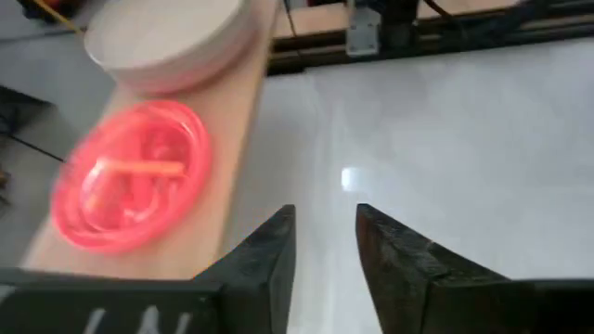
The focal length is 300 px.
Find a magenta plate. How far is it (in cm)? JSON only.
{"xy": [130, 189], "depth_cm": 29.2}
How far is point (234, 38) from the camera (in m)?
0.31
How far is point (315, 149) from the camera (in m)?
0.44
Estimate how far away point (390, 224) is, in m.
0.09
